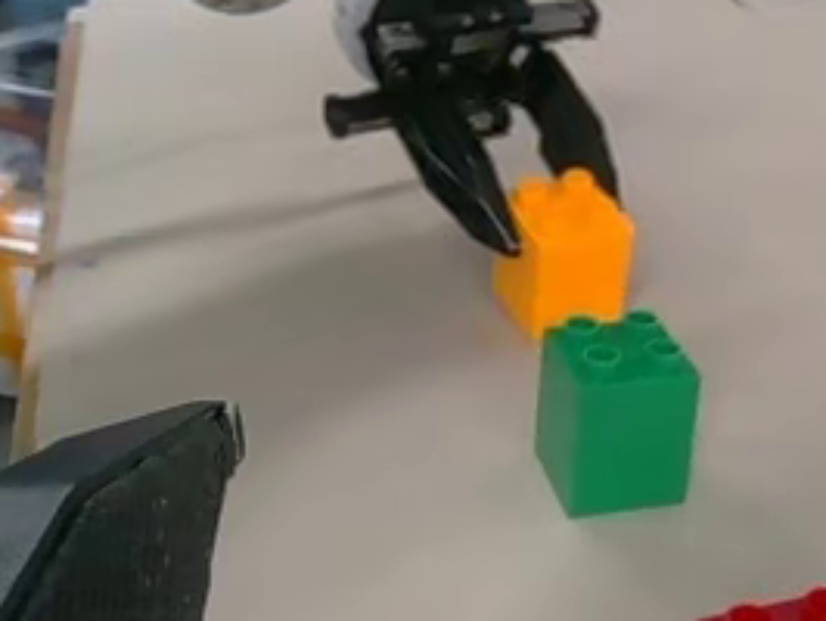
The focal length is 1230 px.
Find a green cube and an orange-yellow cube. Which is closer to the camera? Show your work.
Green cube: pixel (619, 386), depth: about 28.8 cm
Orange-yellow cube: pixel (572, 268), depth: about 36.7 cm
Depths: 28.8 < 36.7
Answer: green cube
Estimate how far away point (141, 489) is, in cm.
8.2
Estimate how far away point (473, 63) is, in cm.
40.7
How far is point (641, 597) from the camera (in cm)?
27.8
